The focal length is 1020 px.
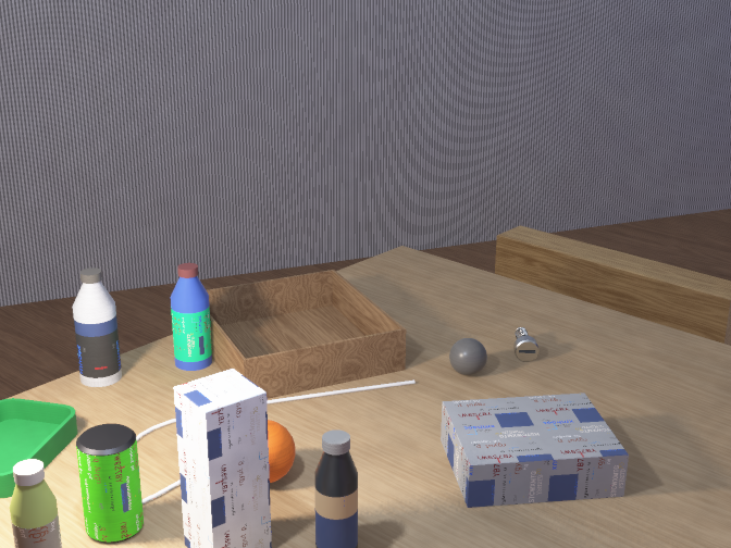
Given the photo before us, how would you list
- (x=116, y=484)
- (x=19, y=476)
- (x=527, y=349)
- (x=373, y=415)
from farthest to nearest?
1. (x=527, y=349)
2. (x=373, y=415)
3. (x=116, y=484)
4. (x=19, y=476)

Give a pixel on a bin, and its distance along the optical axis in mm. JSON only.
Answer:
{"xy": [301, 325], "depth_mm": 1706}

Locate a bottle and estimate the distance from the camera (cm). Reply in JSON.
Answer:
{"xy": [34, 508], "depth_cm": 103.3}

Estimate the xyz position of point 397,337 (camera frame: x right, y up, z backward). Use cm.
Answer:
(4.8, -9.6, -153.8)

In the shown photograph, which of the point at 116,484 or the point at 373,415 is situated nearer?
the point at 116,484

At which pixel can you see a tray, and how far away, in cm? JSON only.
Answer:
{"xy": [2, 446], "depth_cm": 134.2}

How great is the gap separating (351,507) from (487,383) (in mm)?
475

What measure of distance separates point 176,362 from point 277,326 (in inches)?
8.06

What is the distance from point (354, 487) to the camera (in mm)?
1098

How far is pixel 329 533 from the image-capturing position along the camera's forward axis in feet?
3.637

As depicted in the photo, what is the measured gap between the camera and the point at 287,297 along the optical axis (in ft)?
5.715

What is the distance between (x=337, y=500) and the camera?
1092mm

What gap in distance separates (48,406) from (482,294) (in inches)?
31.60

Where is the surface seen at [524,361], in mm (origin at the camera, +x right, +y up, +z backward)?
(247, -136, -1590)

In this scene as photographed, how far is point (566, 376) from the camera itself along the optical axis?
154.8 cm

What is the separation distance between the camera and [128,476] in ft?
3.723

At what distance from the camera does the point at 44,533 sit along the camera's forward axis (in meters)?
1.045

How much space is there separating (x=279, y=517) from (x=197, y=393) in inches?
8.93

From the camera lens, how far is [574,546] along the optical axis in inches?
45.66

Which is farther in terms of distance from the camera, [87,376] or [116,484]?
[87,376]
